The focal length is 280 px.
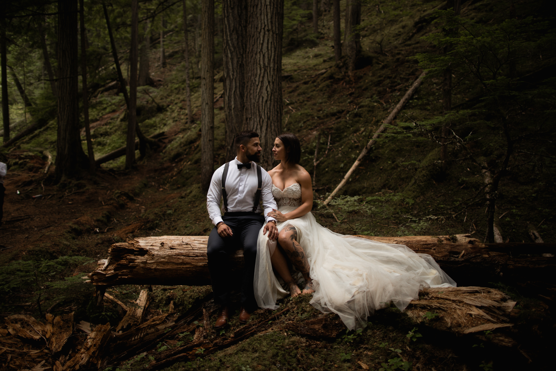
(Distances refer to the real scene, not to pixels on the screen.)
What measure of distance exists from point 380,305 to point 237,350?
1532mm

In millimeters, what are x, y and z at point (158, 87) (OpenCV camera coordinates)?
(-9370, -7683, 22234)

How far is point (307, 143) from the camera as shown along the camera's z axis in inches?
367

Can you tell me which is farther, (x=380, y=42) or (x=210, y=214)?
(x=380, y=42)

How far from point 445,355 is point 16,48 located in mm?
31907

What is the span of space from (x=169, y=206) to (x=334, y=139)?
18.6 feet

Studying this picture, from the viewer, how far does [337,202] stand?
20.9 ft

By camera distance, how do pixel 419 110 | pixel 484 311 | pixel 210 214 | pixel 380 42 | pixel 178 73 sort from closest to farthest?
pixel 484 311, pixel 210 214, pixel 419 110, pixel 380 42, pixel 178 73

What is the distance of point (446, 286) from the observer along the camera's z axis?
3.23 meters

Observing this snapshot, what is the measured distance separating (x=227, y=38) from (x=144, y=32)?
16.2 m

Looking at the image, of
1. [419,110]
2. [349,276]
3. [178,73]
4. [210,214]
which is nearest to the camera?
[349,276]

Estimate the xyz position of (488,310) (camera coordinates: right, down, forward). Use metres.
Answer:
(1.88, 1.11, 2.53)

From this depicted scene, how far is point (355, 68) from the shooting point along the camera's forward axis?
453 inches

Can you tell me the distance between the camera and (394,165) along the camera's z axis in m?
7.33

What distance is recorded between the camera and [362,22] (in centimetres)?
1875

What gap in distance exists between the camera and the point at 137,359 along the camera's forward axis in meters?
3.10

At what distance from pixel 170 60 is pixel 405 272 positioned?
29.1m

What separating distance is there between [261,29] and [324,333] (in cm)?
502

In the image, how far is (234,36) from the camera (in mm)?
7188

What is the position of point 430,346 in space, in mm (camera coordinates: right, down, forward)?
(1381, 1452, 2566)

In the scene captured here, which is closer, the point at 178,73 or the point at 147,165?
the point at 147,165

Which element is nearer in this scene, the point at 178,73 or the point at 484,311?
the point at 484,311

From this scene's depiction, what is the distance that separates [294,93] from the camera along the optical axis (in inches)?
500
